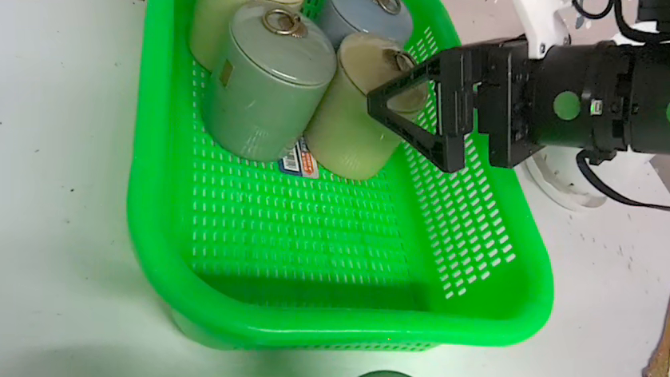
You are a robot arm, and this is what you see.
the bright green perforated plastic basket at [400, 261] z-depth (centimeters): 44
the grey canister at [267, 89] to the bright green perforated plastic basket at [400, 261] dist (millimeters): 164
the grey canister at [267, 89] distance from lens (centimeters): 37
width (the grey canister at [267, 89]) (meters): 0.07
